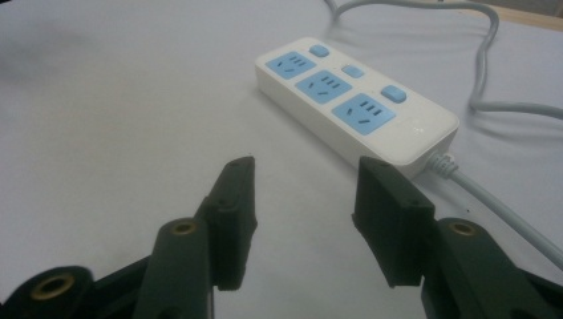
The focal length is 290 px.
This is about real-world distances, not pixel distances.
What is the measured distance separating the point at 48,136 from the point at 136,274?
0.840 ft

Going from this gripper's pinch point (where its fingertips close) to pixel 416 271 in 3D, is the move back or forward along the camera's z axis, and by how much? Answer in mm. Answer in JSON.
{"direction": "back", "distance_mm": 38}

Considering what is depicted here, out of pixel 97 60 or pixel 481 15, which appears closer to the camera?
pixel 97 60

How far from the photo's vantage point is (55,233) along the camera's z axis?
0.189m

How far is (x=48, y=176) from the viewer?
0.221 meters

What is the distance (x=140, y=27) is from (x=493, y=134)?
16.22 inches

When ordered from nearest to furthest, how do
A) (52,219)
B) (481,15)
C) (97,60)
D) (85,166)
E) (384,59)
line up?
(52,219), (85,166), (384,59), (97,60), (481,15)

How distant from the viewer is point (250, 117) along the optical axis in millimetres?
254

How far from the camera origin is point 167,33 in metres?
0.360

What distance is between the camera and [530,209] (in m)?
0.185

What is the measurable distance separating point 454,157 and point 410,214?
173 millimetres

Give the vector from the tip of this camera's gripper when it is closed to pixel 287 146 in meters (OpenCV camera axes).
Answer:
(-0.004, -0.016, 0.117)

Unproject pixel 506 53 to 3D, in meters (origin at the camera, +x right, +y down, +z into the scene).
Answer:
(0.234, -0.110, 0.297)

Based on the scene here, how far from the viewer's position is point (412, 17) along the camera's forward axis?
359 mm

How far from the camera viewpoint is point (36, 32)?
37.8 centimetres

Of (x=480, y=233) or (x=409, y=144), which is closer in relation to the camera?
(x=480, y=233)

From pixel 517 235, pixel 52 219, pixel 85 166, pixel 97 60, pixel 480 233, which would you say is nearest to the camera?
pixel 480 233

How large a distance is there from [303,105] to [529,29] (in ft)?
0.989

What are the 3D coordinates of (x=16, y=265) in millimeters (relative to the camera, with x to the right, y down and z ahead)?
(-162, 65, 176)

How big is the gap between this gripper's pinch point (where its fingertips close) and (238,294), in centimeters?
9.0

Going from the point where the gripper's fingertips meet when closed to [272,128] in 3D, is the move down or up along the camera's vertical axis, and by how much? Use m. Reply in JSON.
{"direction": "up", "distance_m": 0.033}

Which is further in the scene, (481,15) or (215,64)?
(481,15)

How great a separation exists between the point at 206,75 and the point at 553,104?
317mm

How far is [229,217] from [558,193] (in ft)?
0.758

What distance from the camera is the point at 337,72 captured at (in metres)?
0.241

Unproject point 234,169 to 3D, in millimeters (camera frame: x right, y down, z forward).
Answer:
(-15, 3, 92)

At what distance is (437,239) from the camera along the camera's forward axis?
67mm
